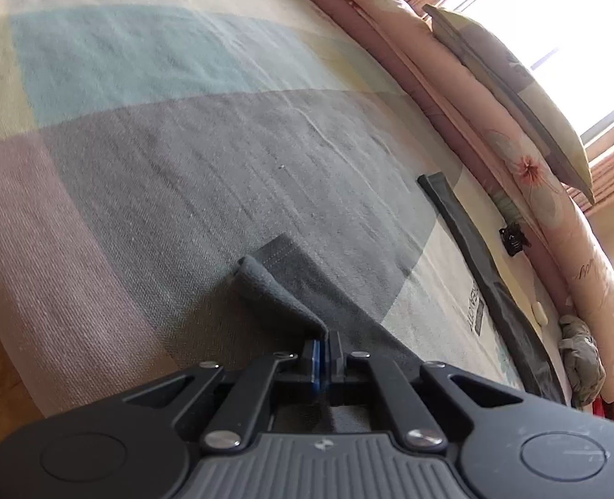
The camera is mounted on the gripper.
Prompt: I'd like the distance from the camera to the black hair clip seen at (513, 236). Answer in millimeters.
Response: Looks like 670 millimeters.

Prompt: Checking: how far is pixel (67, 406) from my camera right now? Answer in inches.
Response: Approximately 4.1 inches.

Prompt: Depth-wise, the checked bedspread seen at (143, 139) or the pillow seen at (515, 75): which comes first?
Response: I'd say the checked bedspread.

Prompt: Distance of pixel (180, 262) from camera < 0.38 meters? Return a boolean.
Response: true

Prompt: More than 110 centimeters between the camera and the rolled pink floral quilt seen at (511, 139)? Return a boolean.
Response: false

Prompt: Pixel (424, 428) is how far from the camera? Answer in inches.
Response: About 2.4 inches from the camera.

